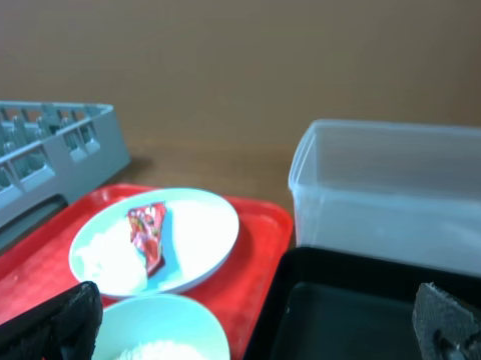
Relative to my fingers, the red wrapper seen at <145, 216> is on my left.
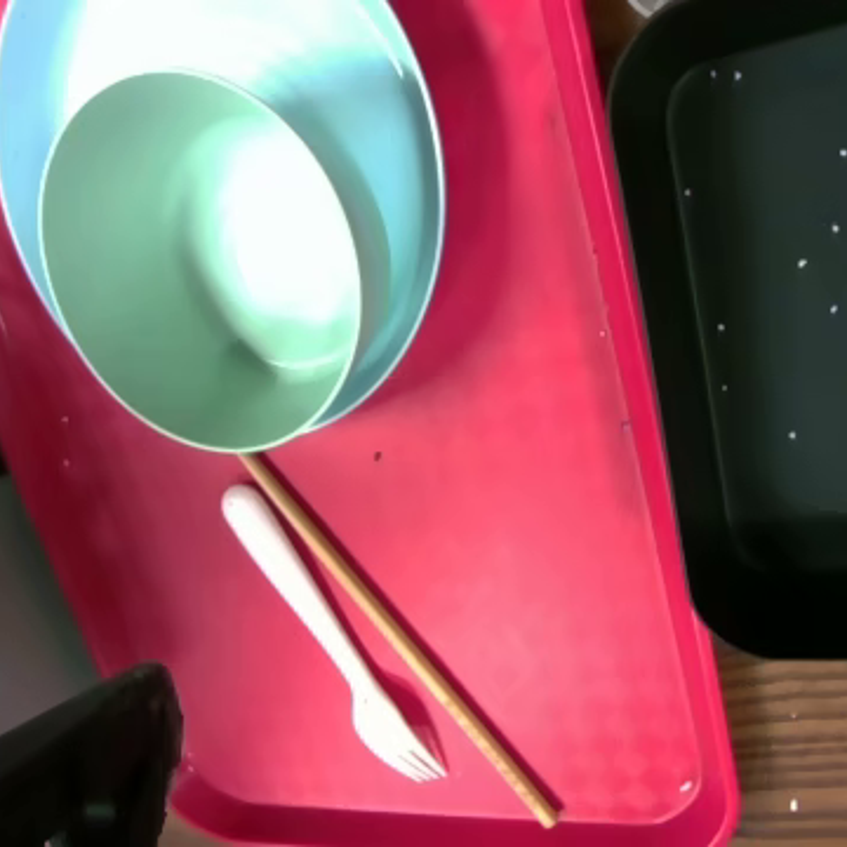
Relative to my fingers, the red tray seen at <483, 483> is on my left.
